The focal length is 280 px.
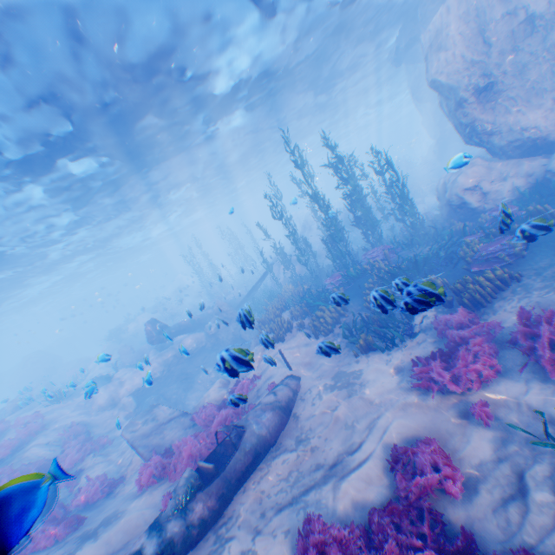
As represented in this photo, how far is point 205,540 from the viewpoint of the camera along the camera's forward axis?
5.38 meters

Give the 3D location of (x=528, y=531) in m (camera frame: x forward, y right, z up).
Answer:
(3.69, 3.34, -3.37)

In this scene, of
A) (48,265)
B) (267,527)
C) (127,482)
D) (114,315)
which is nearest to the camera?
(267,527)

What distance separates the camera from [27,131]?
1069 centimetres

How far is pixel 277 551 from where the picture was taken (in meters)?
4.66

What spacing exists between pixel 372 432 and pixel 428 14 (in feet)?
73.4

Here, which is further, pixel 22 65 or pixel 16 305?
pixel 16 305

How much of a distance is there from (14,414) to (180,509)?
2316cm

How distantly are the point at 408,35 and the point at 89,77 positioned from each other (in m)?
19.5

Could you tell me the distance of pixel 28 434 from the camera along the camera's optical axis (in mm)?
15453

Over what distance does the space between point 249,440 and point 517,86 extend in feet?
54.2

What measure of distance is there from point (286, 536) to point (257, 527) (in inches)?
26.4

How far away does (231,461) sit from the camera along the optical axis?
6.59 m

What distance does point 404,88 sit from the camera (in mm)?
36969

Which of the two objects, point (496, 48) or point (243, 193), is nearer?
point (496, 48)

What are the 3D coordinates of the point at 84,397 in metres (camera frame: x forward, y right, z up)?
(19.94, -13.86, -8.63)

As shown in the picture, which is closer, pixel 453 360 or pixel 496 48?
pixel 453 360

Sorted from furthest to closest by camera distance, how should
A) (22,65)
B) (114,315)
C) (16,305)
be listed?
(114,315), (16,305), (22,65)

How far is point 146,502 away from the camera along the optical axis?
732 centimetres

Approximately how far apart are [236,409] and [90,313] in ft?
192

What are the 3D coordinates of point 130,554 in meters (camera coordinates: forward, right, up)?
(4.88, -2.58, -4.87)

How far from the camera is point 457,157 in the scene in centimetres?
747

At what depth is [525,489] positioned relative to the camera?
13.5ft
